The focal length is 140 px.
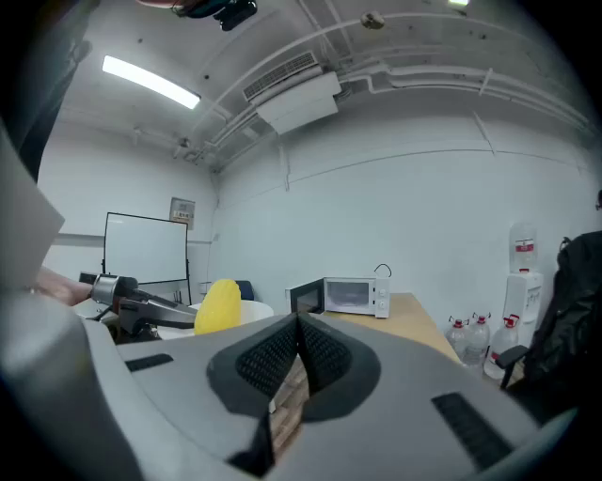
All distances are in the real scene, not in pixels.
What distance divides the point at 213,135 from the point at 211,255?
2002mm

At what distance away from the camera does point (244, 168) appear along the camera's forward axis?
7.089 ft

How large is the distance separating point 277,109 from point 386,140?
123.5 cm

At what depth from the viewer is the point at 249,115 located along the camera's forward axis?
1444 mm

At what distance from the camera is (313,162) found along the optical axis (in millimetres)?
1588

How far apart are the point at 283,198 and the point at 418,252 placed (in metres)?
1.57

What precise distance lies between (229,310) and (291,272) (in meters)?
1.50

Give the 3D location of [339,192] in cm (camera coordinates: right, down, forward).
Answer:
(39.8, -51.0, 142.4)

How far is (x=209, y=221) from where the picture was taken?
230.8cm

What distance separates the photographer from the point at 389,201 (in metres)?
1.19

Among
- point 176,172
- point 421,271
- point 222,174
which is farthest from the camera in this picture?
point 222,174

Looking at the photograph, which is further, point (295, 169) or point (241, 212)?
point (241, 212)

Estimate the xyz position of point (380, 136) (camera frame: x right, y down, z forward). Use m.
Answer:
(0.866, -1.138, 1.230)

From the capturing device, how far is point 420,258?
103.9 centimetres

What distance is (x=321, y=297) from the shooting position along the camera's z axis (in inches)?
33.70

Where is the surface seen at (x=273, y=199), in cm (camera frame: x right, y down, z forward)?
(-37.0, -53.9, 181.3)

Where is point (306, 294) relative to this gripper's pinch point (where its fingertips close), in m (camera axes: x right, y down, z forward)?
(0.033, 0.237, 0.623)

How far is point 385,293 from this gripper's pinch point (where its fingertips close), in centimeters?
77.5

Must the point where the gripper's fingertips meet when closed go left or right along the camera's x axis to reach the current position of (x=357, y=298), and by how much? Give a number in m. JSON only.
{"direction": "right", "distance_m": 0.361}

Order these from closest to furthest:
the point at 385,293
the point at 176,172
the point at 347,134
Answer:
1. the point at 385,293
2. the point at 347,134
3. the point at 176,172

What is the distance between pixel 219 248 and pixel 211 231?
0.36 meters

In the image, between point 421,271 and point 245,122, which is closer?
point 421,271

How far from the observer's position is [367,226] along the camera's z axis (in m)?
1.28

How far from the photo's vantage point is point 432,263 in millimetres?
985

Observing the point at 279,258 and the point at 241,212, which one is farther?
the point at 241,212

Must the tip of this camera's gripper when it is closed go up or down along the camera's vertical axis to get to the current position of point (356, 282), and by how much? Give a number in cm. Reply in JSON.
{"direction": "down", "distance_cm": 19.7}

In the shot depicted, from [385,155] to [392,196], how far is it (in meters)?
0.47
